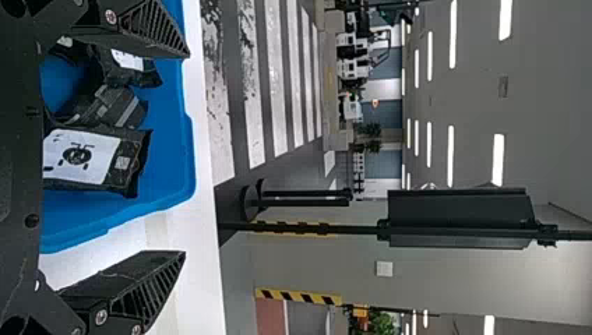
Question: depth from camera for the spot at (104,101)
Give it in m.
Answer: 0.342

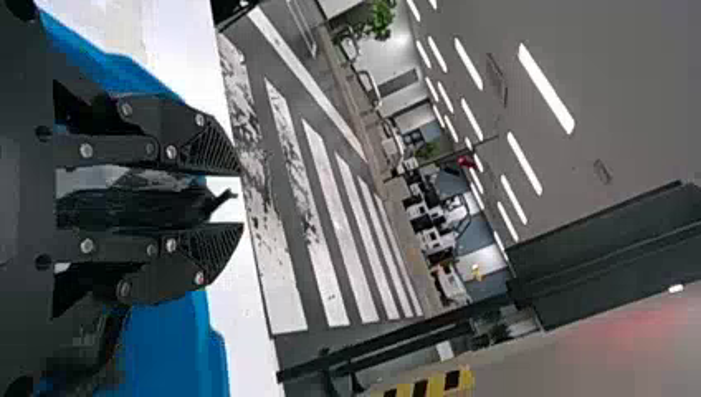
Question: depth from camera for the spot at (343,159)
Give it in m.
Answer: 5.132

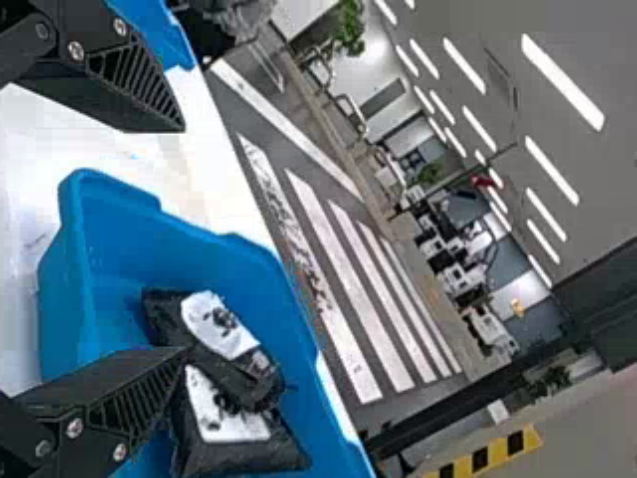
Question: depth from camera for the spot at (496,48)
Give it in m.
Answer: 5.240

